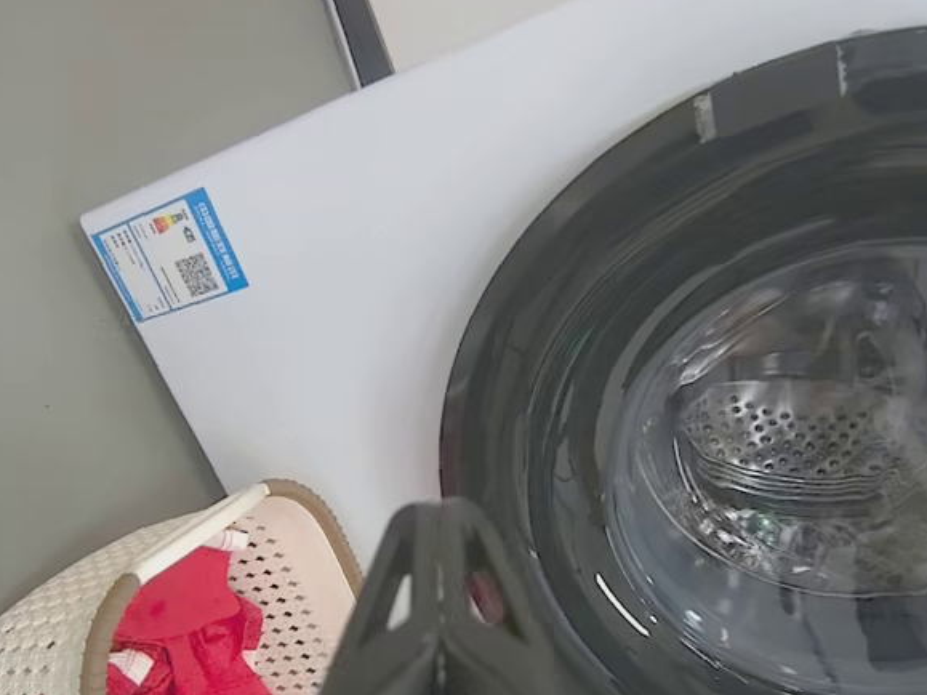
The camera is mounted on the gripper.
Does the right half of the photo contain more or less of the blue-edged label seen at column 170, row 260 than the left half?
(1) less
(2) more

1

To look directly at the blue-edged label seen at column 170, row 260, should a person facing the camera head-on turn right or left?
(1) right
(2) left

1

